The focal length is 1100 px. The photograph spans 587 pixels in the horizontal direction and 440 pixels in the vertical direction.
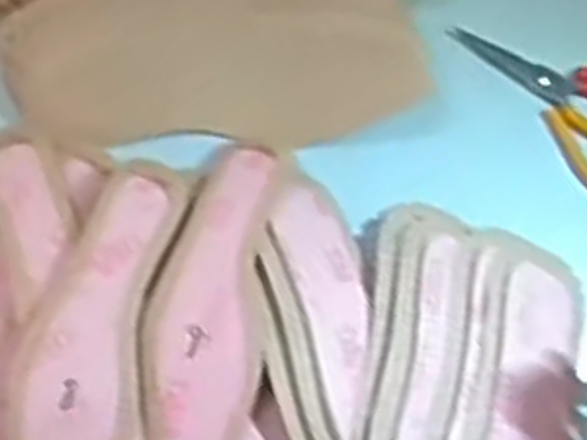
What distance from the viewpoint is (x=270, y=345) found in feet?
2.22

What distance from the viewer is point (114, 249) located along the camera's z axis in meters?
0.70

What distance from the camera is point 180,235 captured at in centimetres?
72.8

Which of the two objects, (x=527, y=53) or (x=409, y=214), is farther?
(x=527, y=53)

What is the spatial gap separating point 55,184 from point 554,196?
35.6 cm

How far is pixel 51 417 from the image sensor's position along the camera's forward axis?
2.159ft

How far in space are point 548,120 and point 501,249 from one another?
0.395ft

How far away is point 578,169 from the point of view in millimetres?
805

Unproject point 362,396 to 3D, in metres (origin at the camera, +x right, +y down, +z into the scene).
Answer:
(0.041, 0.105, 0.669)

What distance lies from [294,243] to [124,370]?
0.443 feet

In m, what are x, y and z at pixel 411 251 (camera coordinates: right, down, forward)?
(0.077, 0.020, 0.734)

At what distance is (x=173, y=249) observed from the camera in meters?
0.72

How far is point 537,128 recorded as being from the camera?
0.81 metres

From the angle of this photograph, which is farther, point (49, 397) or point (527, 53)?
point (527, 53)

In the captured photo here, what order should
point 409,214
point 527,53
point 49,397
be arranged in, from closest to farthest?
point 49,397 → point 409,214 → point 527,53

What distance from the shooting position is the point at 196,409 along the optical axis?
0.66 meters

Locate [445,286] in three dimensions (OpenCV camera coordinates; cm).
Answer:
(9.7, 4.2, 72.2)

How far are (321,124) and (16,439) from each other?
32.1cm

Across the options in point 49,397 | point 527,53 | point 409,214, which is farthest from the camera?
point 527,53

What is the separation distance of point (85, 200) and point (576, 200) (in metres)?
0.35

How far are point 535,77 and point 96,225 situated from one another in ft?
1.12

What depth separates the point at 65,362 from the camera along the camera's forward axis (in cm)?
66.5
